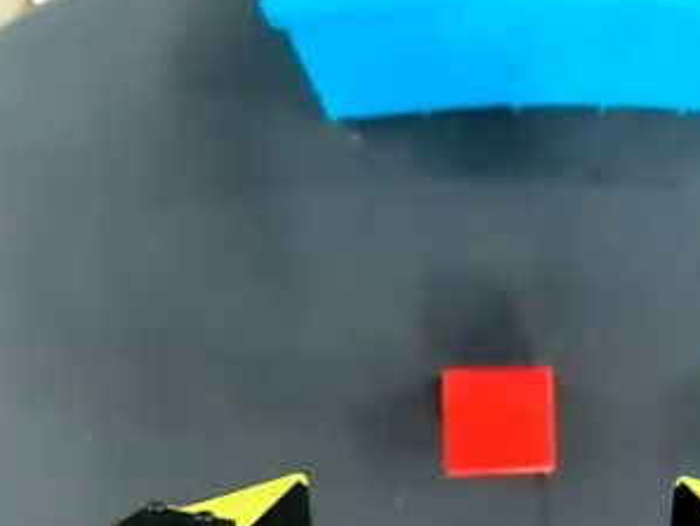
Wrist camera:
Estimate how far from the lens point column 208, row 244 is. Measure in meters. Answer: about 0.191 m
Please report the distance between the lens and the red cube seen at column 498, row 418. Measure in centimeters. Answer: about 12.5 cm
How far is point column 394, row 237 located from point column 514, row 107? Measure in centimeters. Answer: about 6.9 cm
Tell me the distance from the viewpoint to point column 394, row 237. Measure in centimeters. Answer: about 17.6 cm
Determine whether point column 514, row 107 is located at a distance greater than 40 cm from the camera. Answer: no
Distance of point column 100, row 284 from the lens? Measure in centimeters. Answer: about 19.8 cm
